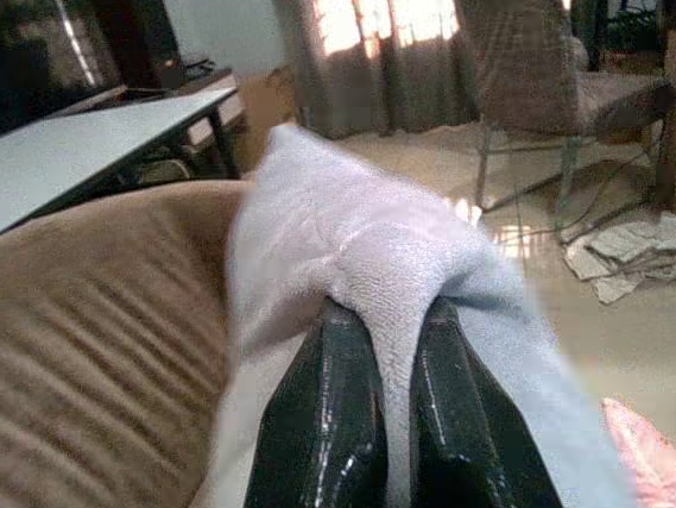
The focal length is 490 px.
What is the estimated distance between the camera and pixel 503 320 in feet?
0.348

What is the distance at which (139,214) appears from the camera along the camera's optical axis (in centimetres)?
67.2

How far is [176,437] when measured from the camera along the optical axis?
0.605m

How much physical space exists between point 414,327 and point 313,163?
0.161 metres

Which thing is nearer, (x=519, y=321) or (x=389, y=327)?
(x=389, y=327)

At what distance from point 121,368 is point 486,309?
1.862 feet

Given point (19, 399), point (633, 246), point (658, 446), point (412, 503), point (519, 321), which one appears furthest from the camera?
point (633, 246)

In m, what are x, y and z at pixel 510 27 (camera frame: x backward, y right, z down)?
(-1.305, 0.455, -0.596)

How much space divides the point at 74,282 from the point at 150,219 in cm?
13.5

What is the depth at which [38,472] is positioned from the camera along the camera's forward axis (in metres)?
0.464

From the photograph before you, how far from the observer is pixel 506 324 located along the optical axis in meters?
0.106

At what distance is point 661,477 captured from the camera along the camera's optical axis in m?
0.555

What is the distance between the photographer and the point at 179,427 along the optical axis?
0.613 metres

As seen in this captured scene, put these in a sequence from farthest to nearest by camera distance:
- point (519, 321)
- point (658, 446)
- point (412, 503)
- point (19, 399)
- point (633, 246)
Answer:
point (633, 246) > point (658, 446) > point (19, 399) > point (519, 321) > point (412, 503)

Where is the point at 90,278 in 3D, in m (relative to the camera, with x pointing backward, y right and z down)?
(-0.597, -0.302, 0.031)

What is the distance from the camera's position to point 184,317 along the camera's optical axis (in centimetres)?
65.6

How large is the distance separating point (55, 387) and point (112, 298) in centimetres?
12.3

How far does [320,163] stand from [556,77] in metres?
1.297

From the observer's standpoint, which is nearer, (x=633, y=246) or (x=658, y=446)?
(x=658, y=446)

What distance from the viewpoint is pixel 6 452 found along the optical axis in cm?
45.6

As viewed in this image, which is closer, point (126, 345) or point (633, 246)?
point (126, 345)

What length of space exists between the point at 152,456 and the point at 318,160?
0.486 metres

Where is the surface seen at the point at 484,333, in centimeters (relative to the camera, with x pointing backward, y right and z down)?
(-10.0, 3.0, 1.6)
